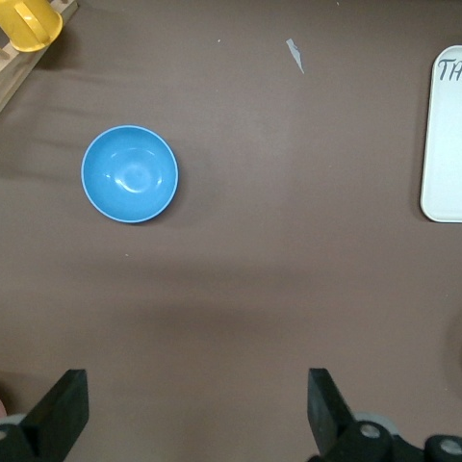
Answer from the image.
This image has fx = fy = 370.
How should I move — left/right, up/down — so the gripper aims at the blue bowl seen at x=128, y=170?
Answer:
13.0 cm left, 12.3 cm up
Would the blue bowl remain out ahead of the end effector after it moves 55 cm forward?
Answer:
no
